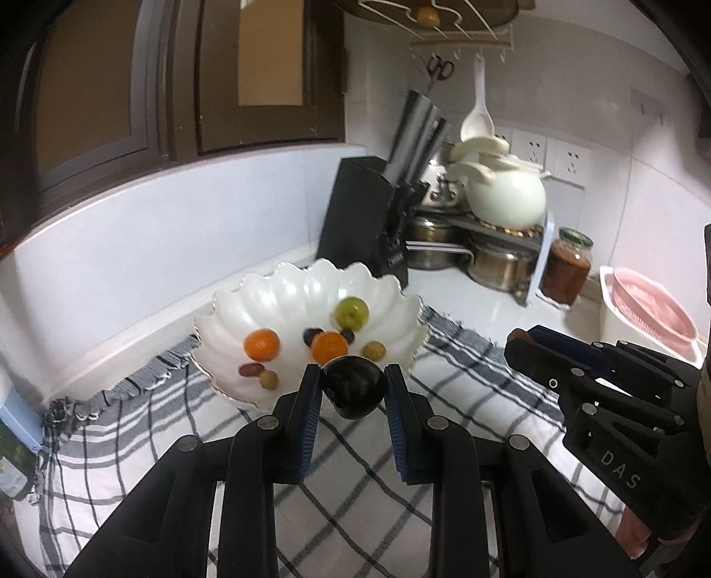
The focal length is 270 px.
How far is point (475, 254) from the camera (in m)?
0.50
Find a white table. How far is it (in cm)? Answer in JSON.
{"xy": [480, 311], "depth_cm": 44.1}
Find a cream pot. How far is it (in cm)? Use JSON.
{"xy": [506, 196], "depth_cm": 37.6}
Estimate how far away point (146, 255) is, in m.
0.30
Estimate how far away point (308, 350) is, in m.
0.36
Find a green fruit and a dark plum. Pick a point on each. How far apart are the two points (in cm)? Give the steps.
Green fruit: pixel (351, 312), depth: about 36.5 cm
Dark plum: pixel (354, 394), depth: about 10.7 cm
Offset in the image plane: about 2.4 cm
Depth offset = 36.5 - 10.7 = 25.8 cm
Distance = sqrt(offset in the image plane^2 + depth offset^2) = sqrt(2.4^2 + 25.8^2) = 25.9 cm
